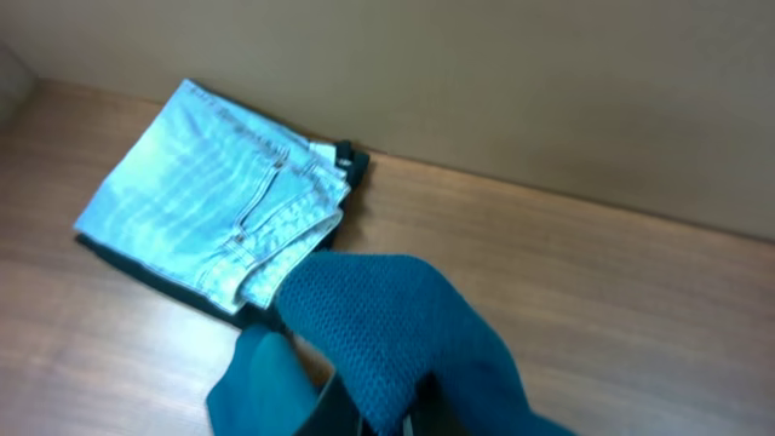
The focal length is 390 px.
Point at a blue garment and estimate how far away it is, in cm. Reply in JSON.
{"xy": [213, 207], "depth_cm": 46.6}
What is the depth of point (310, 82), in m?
0.468
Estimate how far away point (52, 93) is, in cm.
61.0
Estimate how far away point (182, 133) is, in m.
0.493
